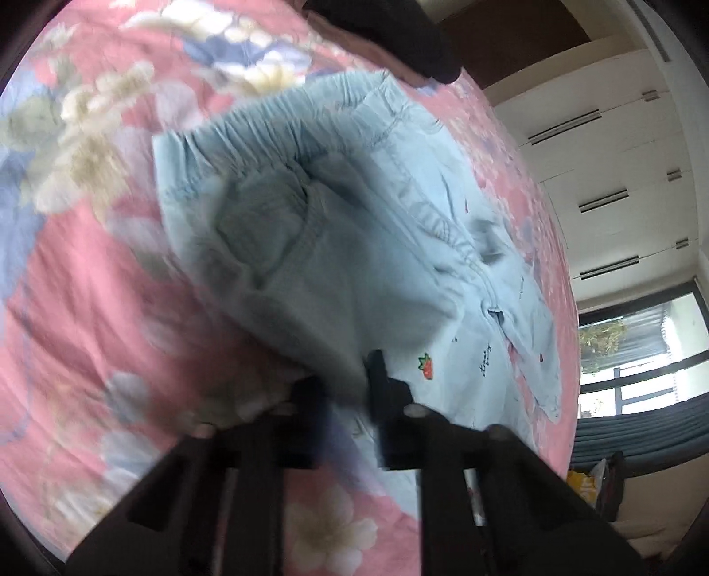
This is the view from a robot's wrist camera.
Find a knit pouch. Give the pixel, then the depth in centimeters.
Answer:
I can't answer that: there isn't a knit pouch in the photo.
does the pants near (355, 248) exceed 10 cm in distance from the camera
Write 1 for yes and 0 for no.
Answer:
1
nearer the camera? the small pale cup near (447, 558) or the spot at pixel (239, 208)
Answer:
I can't see the small pale cup here.
